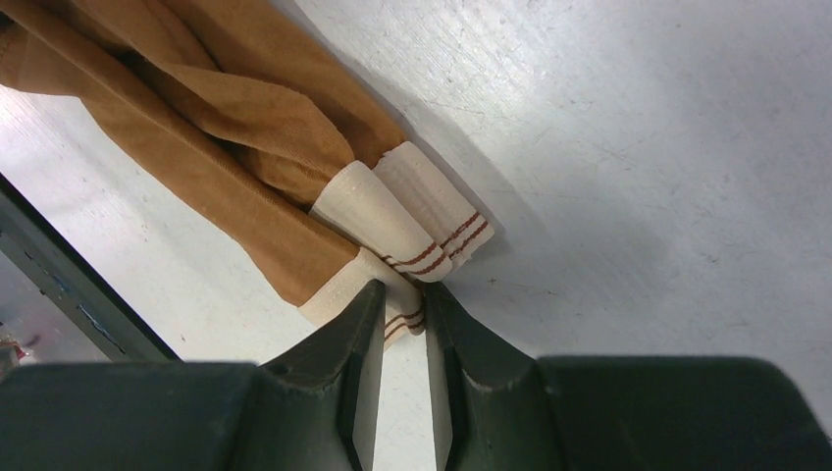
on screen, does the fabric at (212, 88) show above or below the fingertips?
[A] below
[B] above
B
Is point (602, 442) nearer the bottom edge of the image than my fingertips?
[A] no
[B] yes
B
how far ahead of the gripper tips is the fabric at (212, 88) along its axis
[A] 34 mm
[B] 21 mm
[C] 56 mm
A
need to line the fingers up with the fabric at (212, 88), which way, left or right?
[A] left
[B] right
A
